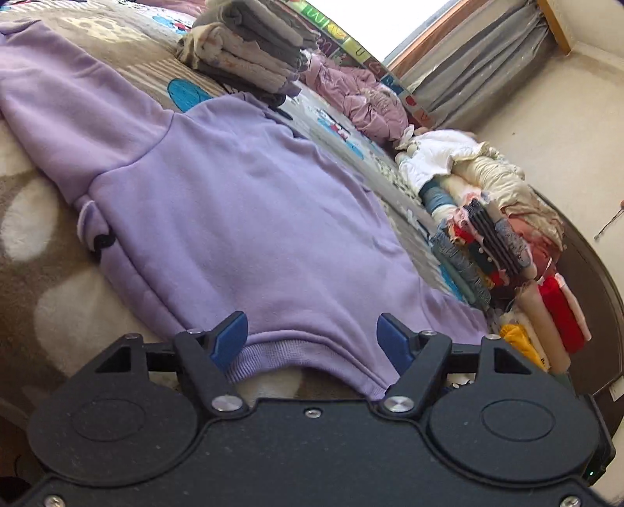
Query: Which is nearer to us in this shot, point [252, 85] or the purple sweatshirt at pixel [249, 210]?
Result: the purple sweatshirt at pixel [249, 210]
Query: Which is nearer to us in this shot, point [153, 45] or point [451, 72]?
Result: point [153, 45]
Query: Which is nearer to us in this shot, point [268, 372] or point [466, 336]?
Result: point [268, 372]
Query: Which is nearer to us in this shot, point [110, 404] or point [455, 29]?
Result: point [110, 404]
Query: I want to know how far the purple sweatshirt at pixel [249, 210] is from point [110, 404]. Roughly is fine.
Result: 18 centimeters
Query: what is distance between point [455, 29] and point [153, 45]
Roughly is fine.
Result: 198 centimeters
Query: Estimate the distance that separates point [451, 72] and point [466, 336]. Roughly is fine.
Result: 188 centimeters
